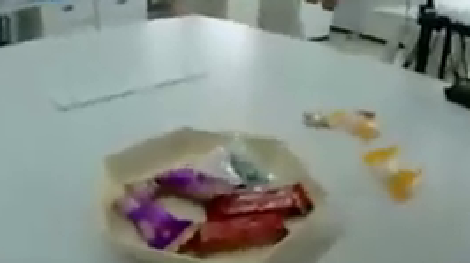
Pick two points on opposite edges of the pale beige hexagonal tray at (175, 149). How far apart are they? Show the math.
Physical span: about 20.7 cm
Edge pixels: (103, 194), (323, 215)
Span in the image = sqrt((323 - 103)^2 + (215 - 194)^2) = 221 px
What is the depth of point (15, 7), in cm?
214.8
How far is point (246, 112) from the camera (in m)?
0.573
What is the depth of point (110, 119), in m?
0.538
